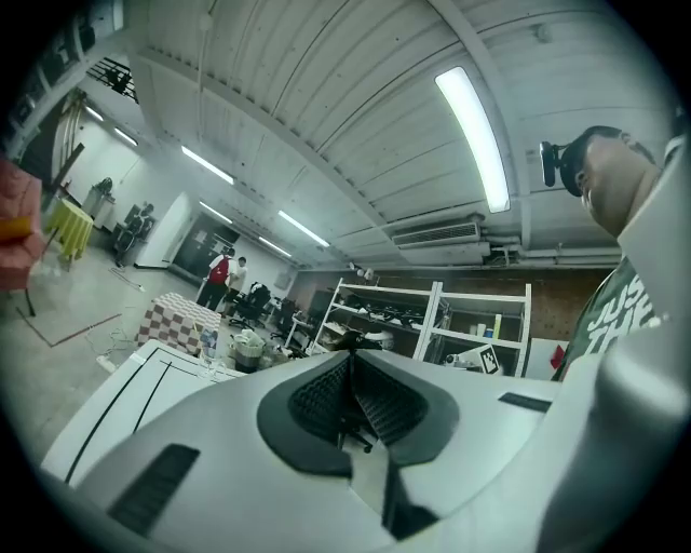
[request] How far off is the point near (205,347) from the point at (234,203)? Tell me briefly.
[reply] Around 15.3 ft, point to point.
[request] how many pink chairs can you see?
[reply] just one
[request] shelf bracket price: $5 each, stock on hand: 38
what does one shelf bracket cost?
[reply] one shelf bracket costs $5.
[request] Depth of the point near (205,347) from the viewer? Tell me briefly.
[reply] Close to 3.5 ft.
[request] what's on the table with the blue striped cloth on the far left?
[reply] that cloth is yellow, not blue striped
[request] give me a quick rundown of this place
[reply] it's a big indoor workshop with a white ceiling and long strip lights. there are shelves along the back, a few tables with cloths on them, and a pink chair off to the left. some people are around, including one close by on the right with a device strapped to their head.
